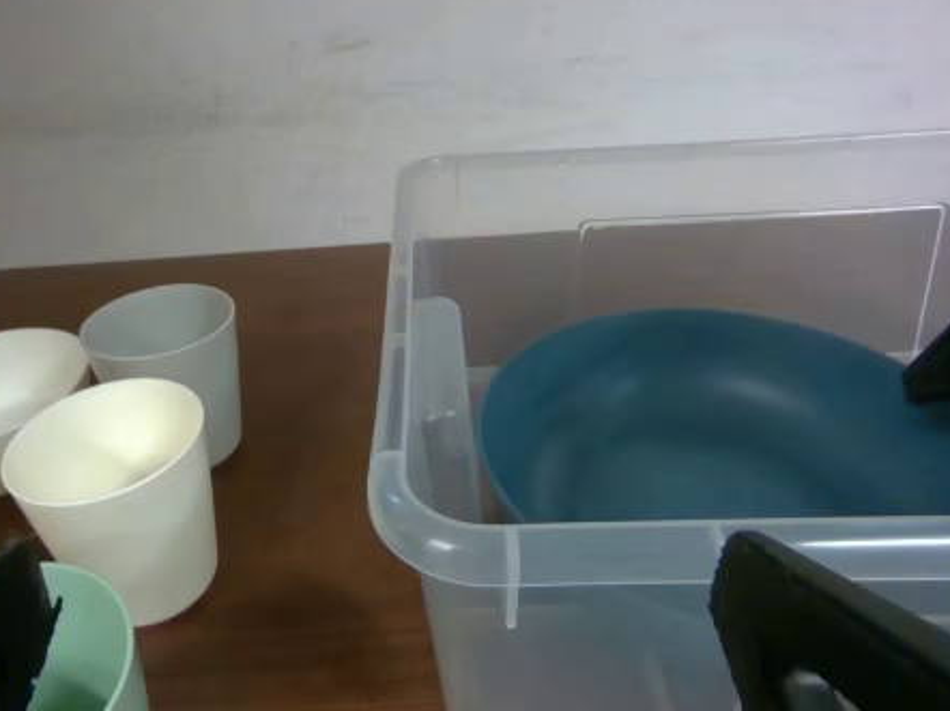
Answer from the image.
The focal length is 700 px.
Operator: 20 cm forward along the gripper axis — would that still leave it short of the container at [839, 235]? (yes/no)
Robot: yes
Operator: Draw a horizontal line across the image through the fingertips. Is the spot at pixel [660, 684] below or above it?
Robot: below
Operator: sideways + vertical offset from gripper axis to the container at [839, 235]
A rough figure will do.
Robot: 24 cm right, 5 cm down
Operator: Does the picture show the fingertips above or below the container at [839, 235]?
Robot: below
